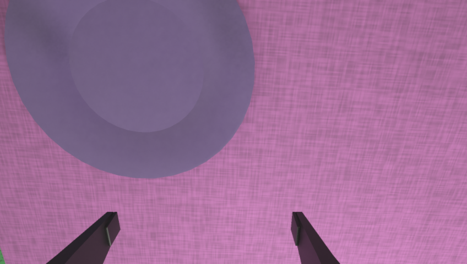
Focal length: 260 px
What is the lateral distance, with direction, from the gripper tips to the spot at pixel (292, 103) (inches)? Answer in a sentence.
Laterally, the spot at pixel (292, 103) lies away from the gripper tips by 3 inches right.

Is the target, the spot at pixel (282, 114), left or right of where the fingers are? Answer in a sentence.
In the photo, the spot at pixel (282, 114) is found to the right of the gripper.

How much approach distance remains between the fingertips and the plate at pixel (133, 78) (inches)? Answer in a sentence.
The fingertips would come level with the plate after a forward move of 3 inches.

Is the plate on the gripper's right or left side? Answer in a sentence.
To center on the plate, the arm must translate left.

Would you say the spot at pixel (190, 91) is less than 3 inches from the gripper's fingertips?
no

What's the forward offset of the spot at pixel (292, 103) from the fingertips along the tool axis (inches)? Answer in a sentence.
In the pointing direction, the distance still to close between the jaws and the spot at pixel (292, 103) is 4 inches.

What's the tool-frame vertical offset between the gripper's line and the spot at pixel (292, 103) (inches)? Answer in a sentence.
In the tool frame, the up-or-down offset from the tool line to the spot at pixel (292, 103) is 2 inches up.

